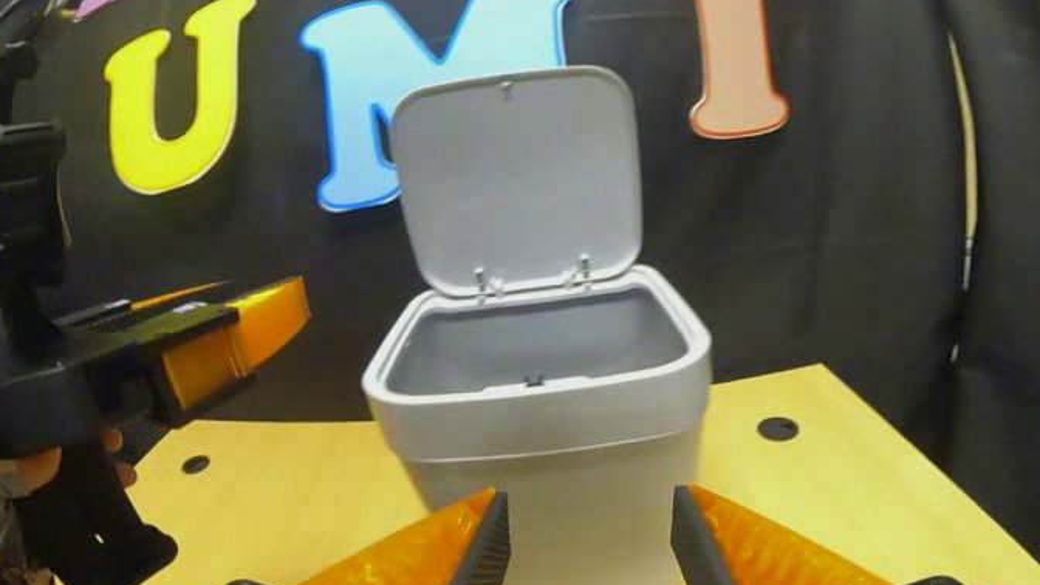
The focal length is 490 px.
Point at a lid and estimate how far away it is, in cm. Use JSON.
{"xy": [516, 141], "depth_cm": 35.5}
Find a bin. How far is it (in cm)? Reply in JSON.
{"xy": [537, 268], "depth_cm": 39.9}
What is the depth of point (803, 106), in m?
0.574
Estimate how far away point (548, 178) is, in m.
0.369
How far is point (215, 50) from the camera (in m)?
0.435
